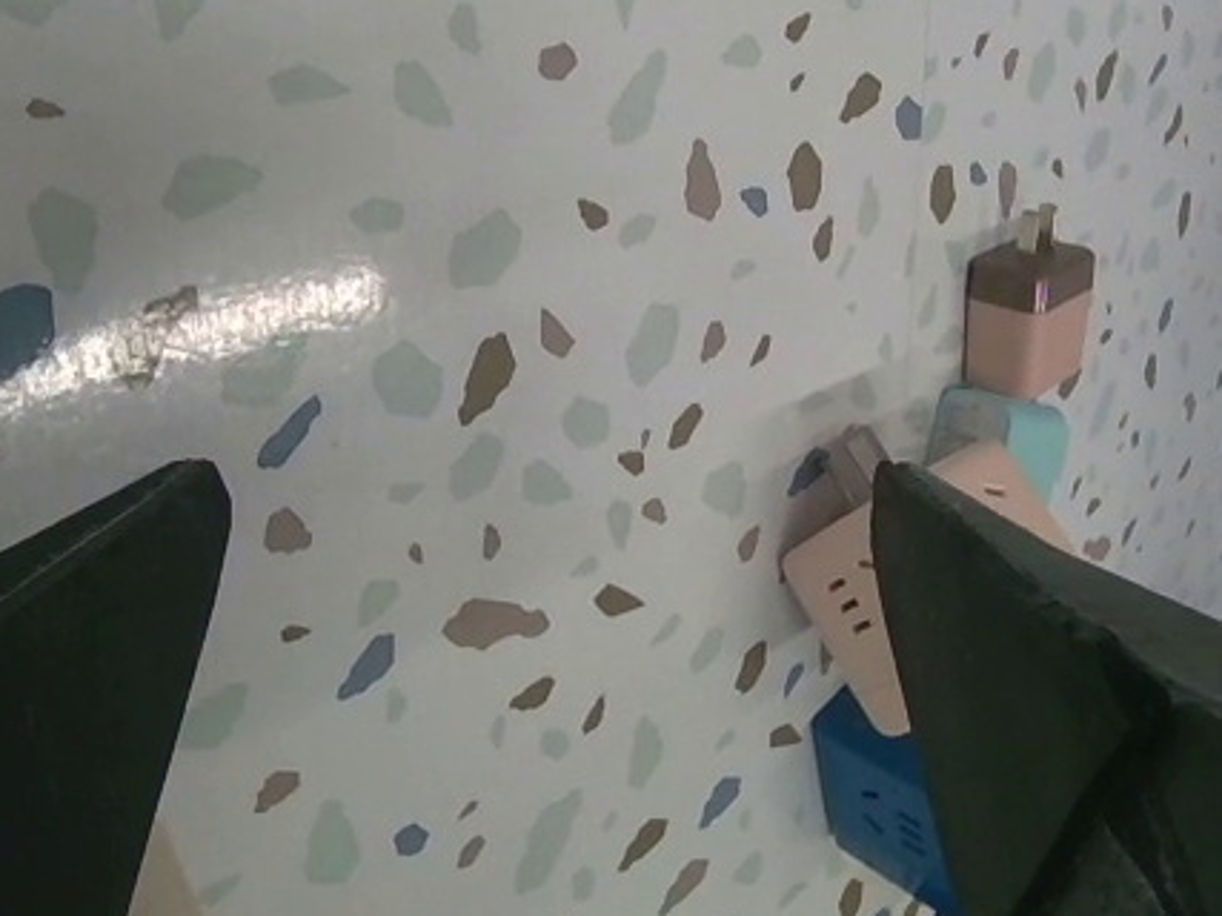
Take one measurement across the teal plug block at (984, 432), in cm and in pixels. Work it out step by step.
Actual size: about 4.8 cm
Endpoints: (934, 418), (1066, 456)
Size in the image = sqrt((1066 - 934)^2 + (456 - 418)^2) = 137 px
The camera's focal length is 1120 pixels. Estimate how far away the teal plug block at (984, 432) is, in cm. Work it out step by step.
Distance = focal length * actual size / size in the image = 1120 * 4.8 / 137 = 39.2 cm
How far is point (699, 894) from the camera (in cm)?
33.7
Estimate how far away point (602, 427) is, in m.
0.267
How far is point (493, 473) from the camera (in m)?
0.247
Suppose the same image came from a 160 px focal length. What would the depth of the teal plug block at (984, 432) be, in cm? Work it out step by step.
Distance = focal length * actual size / size in the image = 160 * 4.8 / 137 = 5.6 cm
